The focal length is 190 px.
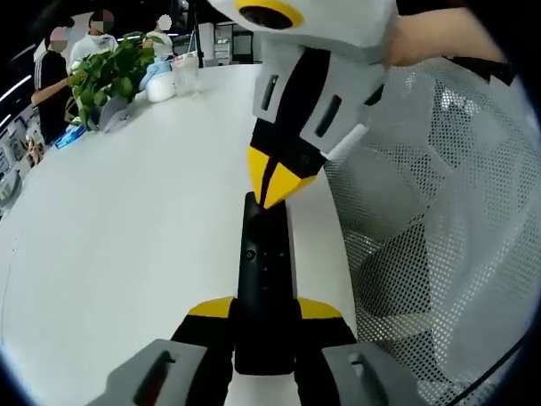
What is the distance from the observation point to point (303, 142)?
0.351 feet

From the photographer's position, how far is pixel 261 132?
124 millimetres

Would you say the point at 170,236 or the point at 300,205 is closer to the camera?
the point at 170,236

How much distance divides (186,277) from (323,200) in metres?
0.151

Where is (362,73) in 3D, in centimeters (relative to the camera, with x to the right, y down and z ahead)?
(4.5, -6.4, 6.7)

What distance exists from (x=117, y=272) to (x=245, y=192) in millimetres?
154

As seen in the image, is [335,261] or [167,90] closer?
[335,261]

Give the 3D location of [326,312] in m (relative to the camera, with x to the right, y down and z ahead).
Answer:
(0.030, 0.058, 0.086)

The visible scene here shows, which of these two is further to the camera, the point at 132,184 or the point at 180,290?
the point at 132,184

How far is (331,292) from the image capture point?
0.128 metres

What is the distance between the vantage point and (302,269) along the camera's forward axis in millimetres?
141

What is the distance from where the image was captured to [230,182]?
0.205 m

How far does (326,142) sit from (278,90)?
4.5cm

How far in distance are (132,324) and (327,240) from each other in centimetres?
18.2

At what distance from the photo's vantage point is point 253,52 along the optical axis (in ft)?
16.659

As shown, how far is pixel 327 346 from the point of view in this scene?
0.059m

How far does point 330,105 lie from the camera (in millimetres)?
88
